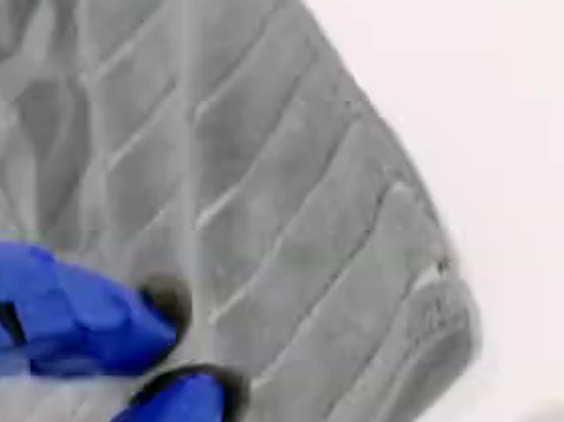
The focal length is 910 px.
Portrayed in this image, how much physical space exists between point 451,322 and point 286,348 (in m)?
0.055

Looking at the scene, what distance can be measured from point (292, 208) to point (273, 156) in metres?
0.017

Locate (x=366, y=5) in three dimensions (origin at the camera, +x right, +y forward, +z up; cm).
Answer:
(2.3, 24.9, 5.5)

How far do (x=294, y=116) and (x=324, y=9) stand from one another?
0.030 m

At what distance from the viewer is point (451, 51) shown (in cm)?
22.7

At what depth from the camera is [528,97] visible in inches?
8.26

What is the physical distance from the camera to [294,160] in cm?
26.0

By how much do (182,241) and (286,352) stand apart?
56 millimetres

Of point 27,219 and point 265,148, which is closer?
point 265,148

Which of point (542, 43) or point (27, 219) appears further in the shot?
point (27, 219)

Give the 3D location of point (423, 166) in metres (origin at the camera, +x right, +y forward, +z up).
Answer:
(0.035, 0.230, 0.011)

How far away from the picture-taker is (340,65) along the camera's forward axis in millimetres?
253

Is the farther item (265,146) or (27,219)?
(27,219)

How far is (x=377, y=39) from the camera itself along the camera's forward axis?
24.6 centimetres

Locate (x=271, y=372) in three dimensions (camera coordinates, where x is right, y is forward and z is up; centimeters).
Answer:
(-0.3, 25.7, -4.6)

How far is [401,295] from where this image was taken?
22.9 centimetres

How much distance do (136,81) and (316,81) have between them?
0.278 ft

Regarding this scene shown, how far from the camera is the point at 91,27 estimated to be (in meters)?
0.338

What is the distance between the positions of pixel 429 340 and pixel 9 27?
0.276 metres

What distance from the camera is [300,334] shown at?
0.823 feet

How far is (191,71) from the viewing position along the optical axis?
0.954 ft
